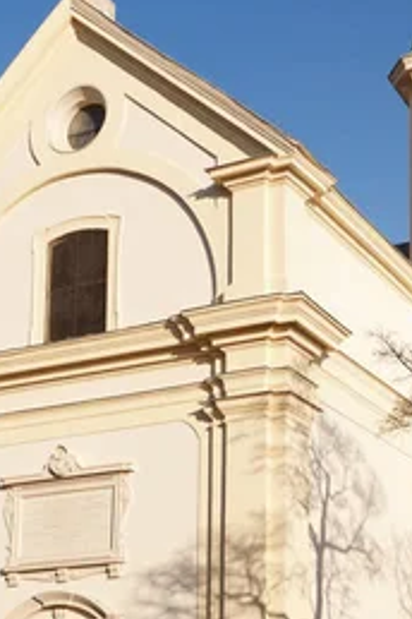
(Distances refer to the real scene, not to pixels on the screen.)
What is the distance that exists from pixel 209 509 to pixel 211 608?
1510 millimetres

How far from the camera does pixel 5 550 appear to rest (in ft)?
84.4

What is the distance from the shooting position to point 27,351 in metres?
25.9

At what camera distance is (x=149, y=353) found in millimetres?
24729

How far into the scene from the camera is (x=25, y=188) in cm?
2786

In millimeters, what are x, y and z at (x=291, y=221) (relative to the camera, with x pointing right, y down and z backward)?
(1375, -1415, -24215)

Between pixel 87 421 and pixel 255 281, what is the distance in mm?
3964

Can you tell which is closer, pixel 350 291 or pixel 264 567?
pixel 264 567

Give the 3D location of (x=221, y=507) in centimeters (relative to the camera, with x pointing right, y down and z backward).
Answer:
(24, 304, -2317)

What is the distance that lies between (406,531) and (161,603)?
580 cm

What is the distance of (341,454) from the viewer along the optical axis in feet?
82.0

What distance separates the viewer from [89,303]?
85.9ft

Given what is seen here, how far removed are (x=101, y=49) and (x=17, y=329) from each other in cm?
534

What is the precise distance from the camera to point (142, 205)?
2604 cm

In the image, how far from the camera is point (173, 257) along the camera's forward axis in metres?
25.3

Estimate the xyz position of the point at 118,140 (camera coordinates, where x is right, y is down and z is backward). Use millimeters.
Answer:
(-1544, -2994, -26721)

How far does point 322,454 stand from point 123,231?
5.30 meters

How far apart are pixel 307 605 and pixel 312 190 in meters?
6.72

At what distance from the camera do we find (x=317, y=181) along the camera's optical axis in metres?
24.6
